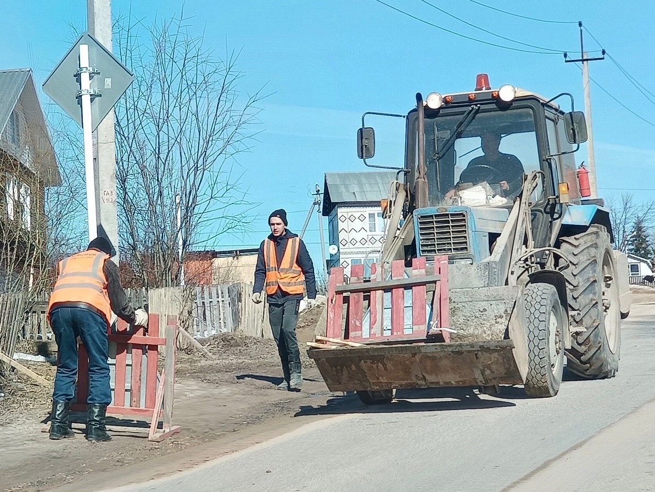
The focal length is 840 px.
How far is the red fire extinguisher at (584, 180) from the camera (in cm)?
953.9
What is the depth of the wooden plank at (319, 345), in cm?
681.6
